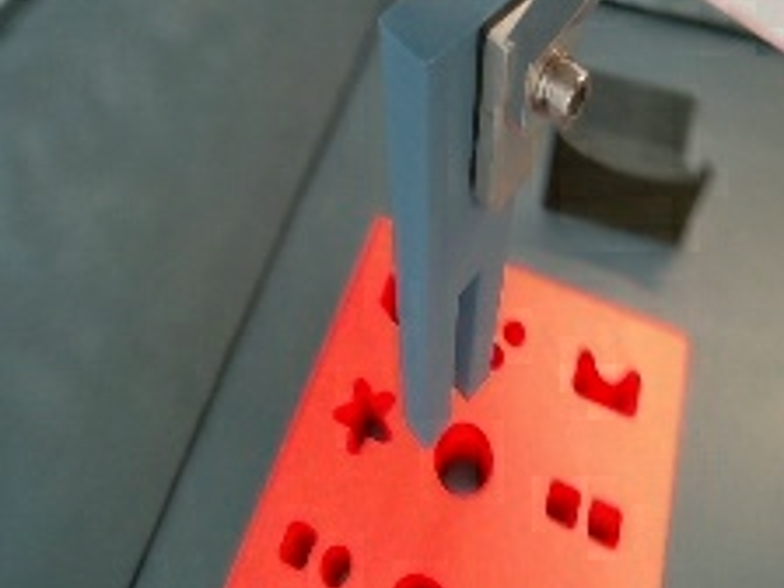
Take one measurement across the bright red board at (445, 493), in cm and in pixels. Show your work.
Actual span ≈ 23.0 cm
Edges: (288, 433), (661, 576)
Span in the image = √((661 − 288)² + (576 − 433)²) = 399 px
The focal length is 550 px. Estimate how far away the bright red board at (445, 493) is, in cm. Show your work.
Depth = focal length × actual span / span in the image = 550 × 23.0 / 399 = 31.7 cm
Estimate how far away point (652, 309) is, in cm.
43.6
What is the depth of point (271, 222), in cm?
46.5
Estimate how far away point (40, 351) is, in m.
0.334
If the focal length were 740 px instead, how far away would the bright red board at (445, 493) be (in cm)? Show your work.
Depth = focal length × actual span / span in the image = 740 × 23.0 / 399 = 42.7 cm
